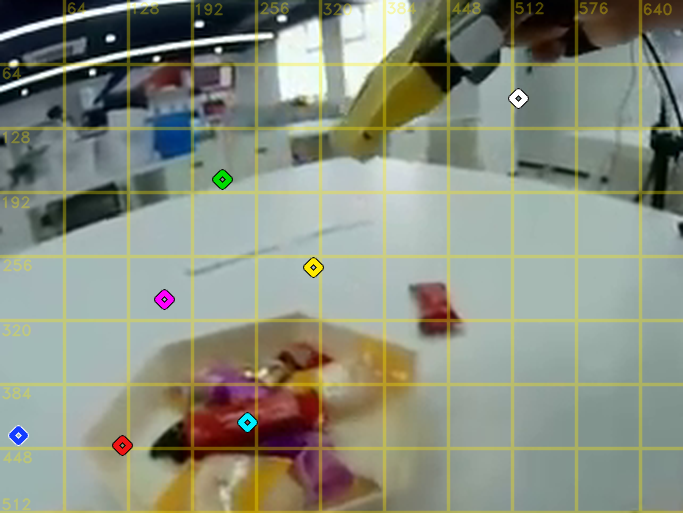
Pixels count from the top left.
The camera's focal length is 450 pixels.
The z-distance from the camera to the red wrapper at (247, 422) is 240mm.
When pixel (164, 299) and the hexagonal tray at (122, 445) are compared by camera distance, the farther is pixel (164, 299).
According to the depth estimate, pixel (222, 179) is 2559mm from the camera.
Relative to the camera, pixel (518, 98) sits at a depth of 4944mm.
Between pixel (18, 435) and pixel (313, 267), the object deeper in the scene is pixel (313, 267).
